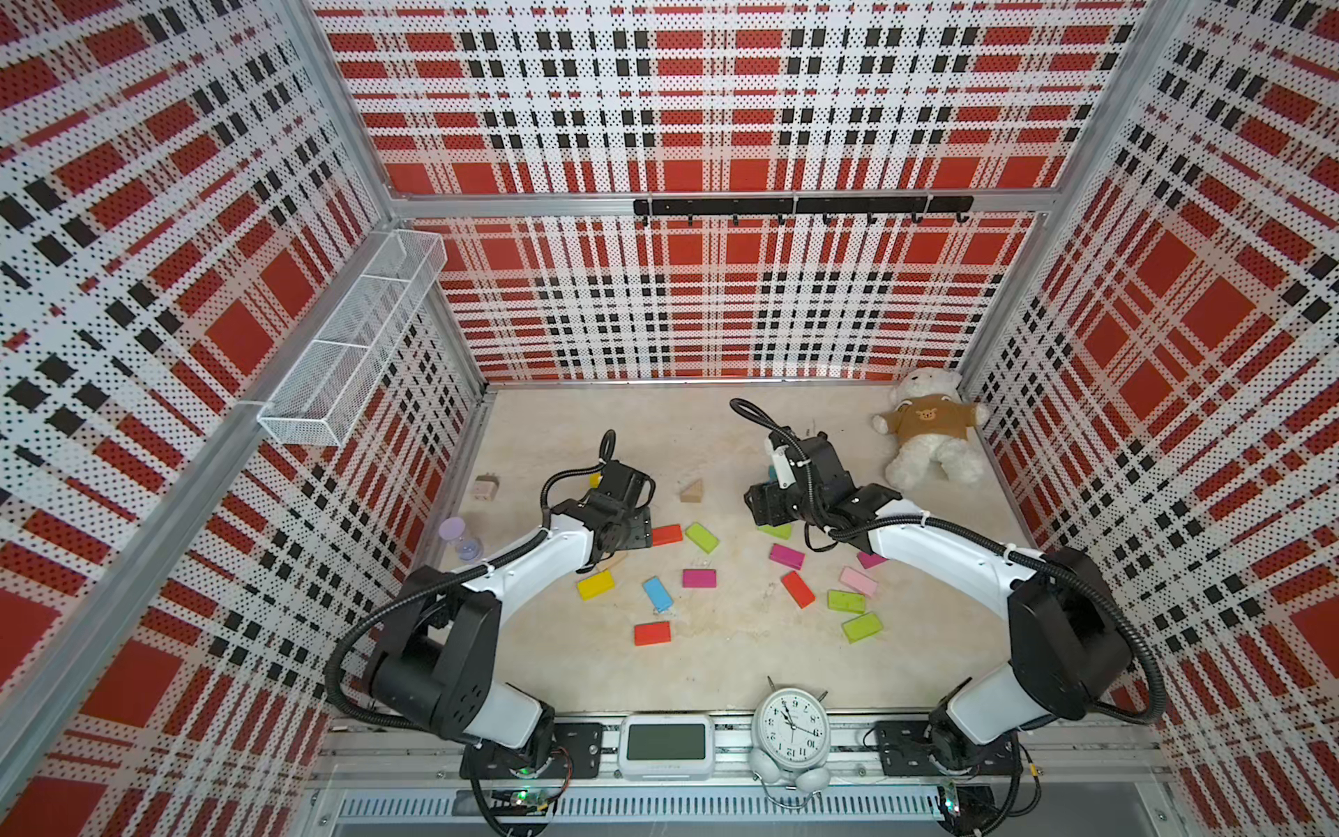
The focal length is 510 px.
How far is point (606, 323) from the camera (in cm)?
116.4
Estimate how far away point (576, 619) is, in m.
0.884
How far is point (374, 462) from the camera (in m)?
0.891
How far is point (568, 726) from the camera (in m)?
0.769
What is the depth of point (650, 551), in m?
0.961
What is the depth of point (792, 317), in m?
1.157
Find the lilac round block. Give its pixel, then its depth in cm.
(448, 527), 89.2 cm
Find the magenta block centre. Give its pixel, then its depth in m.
(690, 578), 0.919 m
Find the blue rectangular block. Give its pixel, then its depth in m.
(660, 596), 0.903 m
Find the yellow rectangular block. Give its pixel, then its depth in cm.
(595, 584), 91.4 cm
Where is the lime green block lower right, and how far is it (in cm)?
(849, 602), 88.3 cm
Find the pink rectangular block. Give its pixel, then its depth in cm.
(852, 579), 91.6 cm
